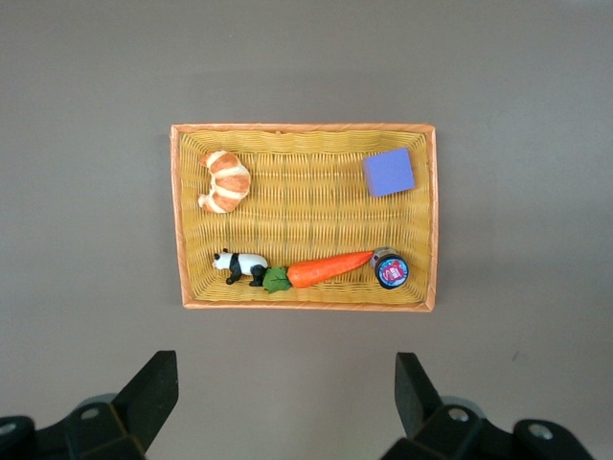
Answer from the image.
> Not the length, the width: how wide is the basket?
About 28cm.
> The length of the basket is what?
About 40cm.
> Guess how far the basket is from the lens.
About 62cm.
